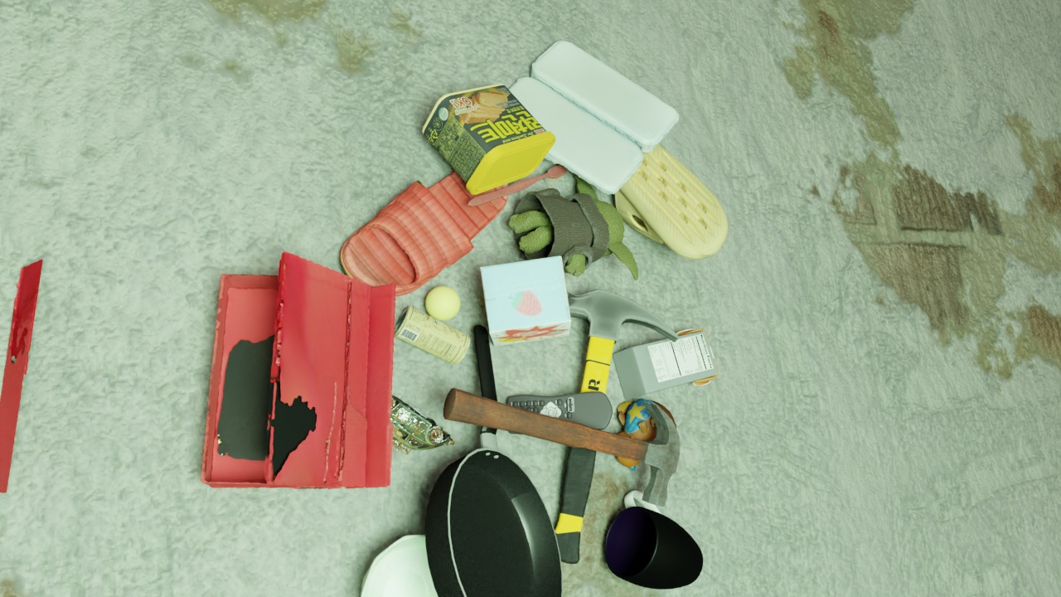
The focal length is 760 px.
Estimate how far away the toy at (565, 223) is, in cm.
95.7
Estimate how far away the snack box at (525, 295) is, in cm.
87.5
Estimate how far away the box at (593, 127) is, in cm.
101.8
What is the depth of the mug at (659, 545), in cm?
90.3
